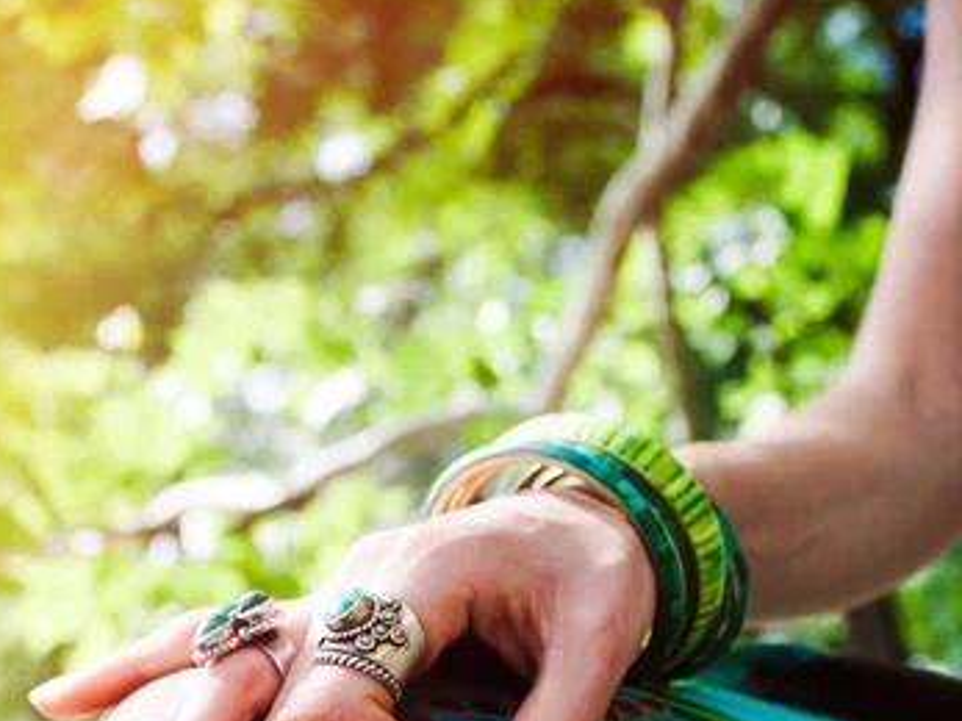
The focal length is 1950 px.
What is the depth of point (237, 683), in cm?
43.2
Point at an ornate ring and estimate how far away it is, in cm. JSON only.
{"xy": [372, 639], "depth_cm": 42.4}
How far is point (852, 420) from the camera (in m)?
0.592
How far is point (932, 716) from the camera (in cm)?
56.1
